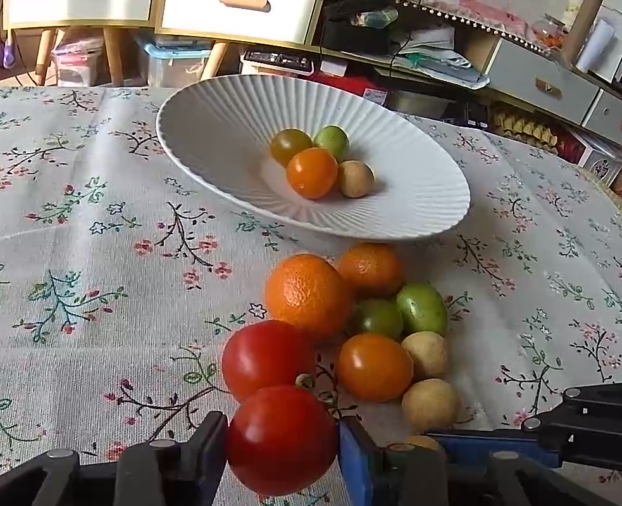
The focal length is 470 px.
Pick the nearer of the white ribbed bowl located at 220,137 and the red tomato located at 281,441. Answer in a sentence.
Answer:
That would be the red tomato.
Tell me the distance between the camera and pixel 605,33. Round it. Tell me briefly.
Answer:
About 121 cm.
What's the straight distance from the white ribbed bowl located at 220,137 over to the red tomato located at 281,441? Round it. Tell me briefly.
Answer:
Around 23 cm, point to point.
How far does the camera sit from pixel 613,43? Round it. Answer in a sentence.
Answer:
Its depth is about 123 cm.
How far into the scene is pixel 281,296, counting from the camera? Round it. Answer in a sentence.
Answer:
The camera is 21 cm from pixel 281,296.
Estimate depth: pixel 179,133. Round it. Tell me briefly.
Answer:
Somewhere near 28 cm.
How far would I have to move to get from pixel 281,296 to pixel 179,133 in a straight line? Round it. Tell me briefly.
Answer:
Around 13 cm, point to point.
